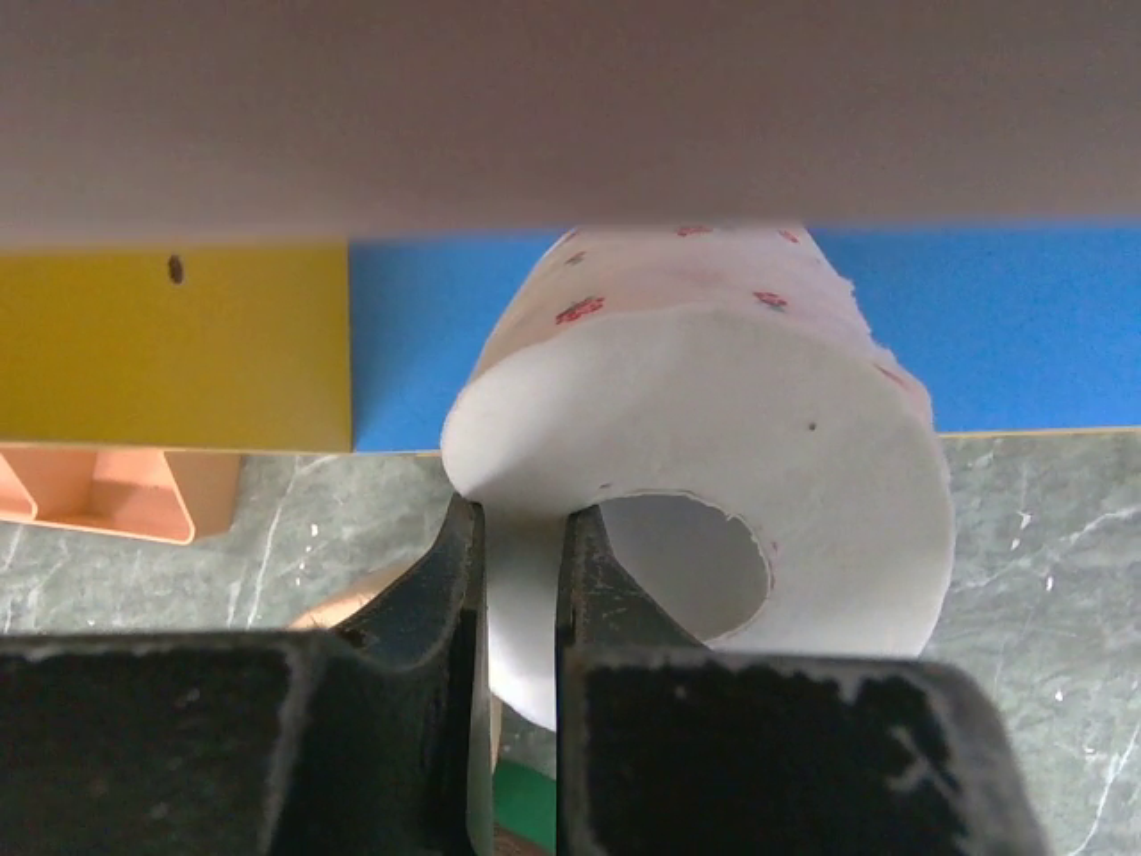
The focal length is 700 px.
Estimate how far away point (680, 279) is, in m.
0.122
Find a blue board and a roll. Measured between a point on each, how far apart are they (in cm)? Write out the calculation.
Blue board: at (1017, 321), depth ≈ 27.4 cm
Roll: at (687, 378), depth ≈ 11.4 cm
Offset across the image ≈ 16.2 cm
Depth offset = 27.4 - 11.4 = 16.0 cm
Total distance = √(offset across the image² + depth offset²) = √(16.2² + 16.0²) = 22.8 cm
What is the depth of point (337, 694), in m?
0.039
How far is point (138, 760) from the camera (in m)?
0.034
